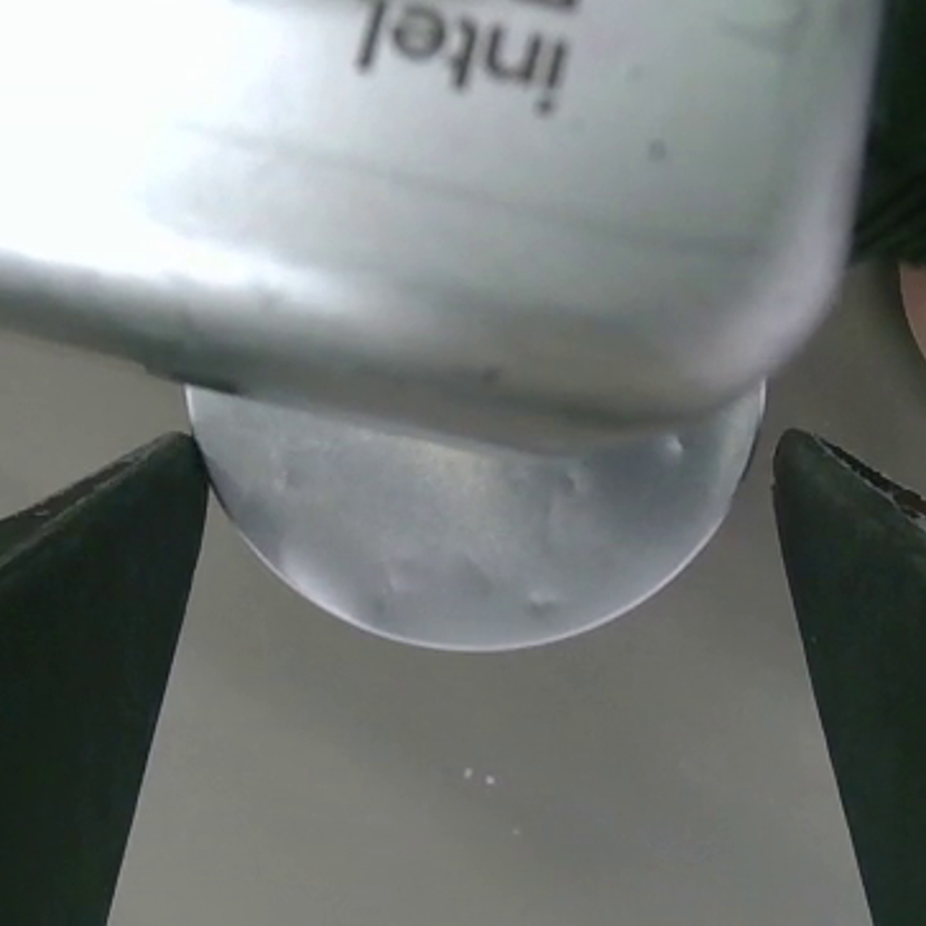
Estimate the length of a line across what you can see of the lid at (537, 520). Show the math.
Real span ~ 7.3 cm
Endpoints: (231, 522), (723, 519)
Apparent span = sqrt((723 - 231)**2 + (522 - 519)**2) = 492 px
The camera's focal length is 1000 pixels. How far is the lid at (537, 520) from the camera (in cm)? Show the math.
Distance = focal length * real span / apparent span = 1000 * 7.3 / 492 = 14.8 cm
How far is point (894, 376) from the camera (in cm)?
20.4
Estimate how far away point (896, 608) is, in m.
0.105
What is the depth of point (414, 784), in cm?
22.9
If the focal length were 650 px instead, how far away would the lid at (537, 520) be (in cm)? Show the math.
Distance = focal length * real span / apparent span = 650 * 7.3 / 492 = 9.6 cm
